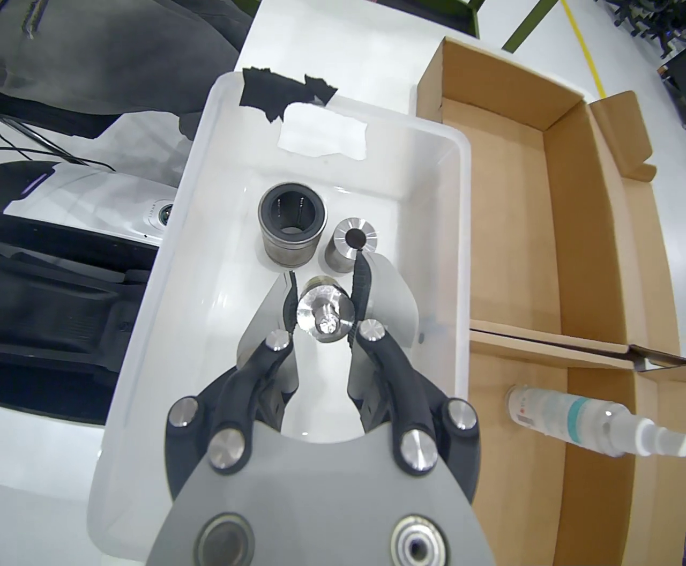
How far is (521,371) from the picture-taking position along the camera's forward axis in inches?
10.59

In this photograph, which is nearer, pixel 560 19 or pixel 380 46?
pixel 380 46

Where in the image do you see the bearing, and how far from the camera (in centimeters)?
(292, 217), 23.5 centimeters

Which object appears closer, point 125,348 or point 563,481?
point 563,481

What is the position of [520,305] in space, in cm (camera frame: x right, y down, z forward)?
(21.6, 3.9, 28.8)

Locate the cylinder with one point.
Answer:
(350, 243)

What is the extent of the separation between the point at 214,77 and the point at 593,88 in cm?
251.9

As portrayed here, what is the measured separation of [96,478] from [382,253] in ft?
0.862

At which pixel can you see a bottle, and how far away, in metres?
(573,415), 0.190 metres

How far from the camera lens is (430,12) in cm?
68.2

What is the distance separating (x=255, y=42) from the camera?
312 millimetres

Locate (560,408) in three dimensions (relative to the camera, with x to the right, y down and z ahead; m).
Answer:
(0.194, 0.117, 0.203)

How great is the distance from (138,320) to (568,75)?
2.538 meters

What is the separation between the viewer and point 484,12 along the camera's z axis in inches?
59.36

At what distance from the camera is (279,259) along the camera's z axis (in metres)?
0.235

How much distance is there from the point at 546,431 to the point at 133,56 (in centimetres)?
64.9

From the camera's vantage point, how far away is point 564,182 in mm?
318

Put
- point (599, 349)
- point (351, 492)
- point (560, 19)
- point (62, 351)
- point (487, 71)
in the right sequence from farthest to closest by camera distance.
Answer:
point (560, 19)
point (62, 351)
point (487, 71)
point (599, 349)
point (351, 492)

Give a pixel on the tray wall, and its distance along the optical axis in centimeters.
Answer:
(461, 226), 18.5 centimeters

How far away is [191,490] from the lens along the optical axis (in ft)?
0.163

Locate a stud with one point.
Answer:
(322, 316)

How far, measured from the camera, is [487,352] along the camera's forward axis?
248 mm
